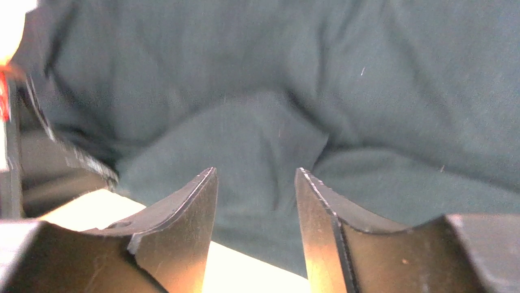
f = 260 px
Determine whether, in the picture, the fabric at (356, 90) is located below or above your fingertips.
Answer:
Above.
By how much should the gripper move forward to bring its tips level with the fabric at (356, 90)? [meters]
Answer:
0.092m.
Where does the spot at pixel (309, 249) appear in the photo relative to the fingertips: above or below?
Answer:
Below.
